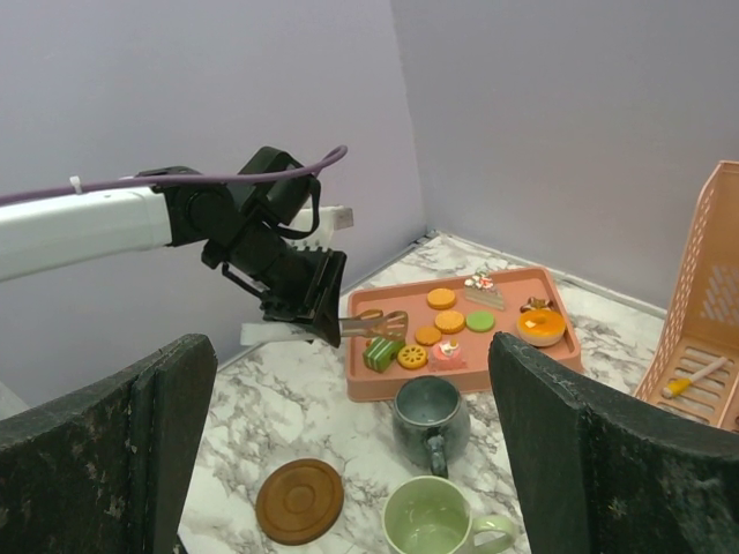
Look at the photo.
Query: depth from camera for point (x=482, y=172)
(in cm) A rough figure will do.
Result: Point (x=482, y=172) sits about 92 centimeters away.
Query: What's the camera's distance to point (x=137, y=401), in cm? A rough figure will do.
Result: Depth: 10 centimeters.
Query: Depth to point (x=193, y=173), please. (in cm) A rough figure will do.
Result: 45 centimeters from the camera.
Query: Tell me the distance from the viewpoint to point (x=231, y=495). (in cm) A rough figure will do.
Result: It's 64 centimeters away.
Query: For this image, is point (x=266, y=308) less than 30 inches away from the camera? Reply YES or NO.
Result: YES
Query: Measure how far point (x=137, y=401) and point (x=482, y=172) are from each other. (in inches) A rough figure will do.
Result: Estimated: 35 inches.
